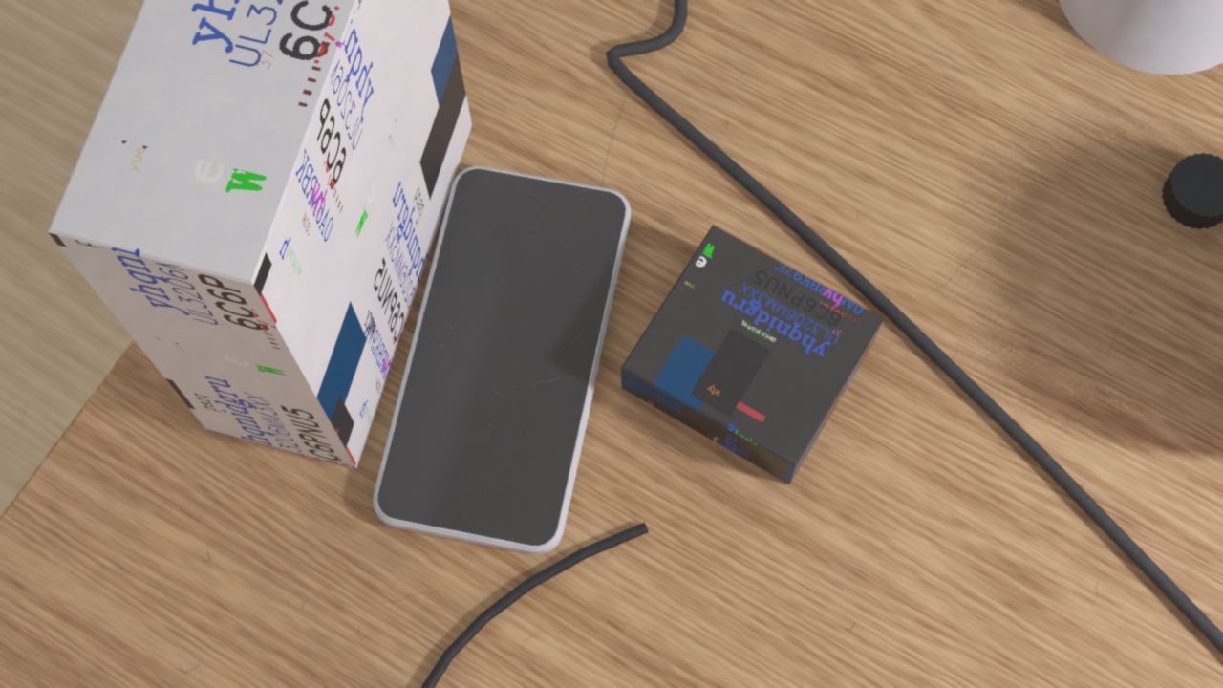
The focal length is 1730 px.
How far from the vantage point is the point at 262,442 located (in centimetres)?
67.7

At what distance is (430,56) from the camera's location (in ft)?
2.052

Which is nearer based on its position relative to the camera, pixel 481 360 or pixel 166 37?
pixel 166 37

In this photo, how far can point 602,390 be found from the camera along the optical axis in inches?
26.97

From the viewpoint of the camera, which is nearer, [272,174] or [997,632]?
[272,174]

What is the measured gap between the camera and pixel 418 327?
2.253 feet

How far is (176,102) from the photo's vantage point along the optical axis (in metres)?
0.510

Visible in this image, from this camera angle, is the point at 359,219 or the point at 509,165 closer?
the point at 359,219

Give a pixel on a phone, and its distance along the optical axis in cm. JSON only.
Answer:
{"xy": [504, 361], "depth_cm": 68.1}

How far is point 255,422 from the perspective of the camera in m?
0.648

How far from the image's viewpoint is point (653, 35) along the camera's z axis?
29.07 inches

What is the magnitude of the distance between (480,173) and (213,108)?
209 millimetres

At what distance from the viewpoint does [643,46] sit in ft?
2.397

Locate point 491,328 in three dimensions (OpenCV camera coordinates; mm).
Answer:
(-48, -6, 686)

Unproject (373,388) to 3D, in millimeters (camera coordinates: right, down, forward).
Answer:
(-92, 17, 668)

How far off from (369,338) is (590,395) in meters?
0.092

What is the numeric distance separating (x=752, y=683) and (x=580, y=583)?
0.075 meters

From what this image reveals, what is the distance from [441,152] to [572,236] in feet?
0.206

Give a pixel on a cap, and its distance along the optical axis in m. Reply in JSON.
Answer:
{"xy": [1195, 191], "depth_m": 0.697}
